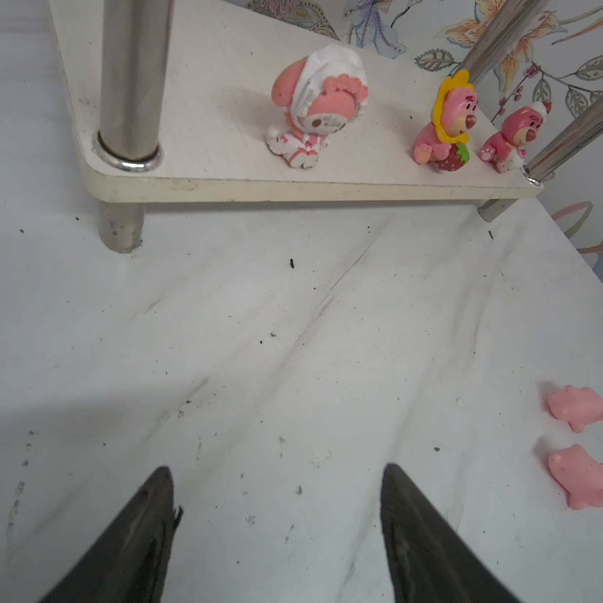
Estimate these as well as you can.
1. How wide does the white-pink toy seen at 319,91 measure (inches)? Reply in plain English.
The real-world width of the white-pink toy seen at 319,91 is close to 1.7 in.
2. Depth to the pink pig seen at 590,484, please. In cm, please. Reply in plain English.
The distance from the camera to the pink pig seen at 590,484 is 25.0 cm.
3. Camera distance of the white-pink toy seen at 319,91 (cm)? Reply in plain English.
The white-pink toy seen at 319,91 lies at roughly 17.1 cm from the camera.
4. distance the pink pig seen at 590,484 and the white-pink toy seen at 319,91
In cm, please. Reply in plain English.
The real-world distance between the pink pig seen at 590,484 and the white-pink toy seen at 319,91 is approximately 32.0 cm.
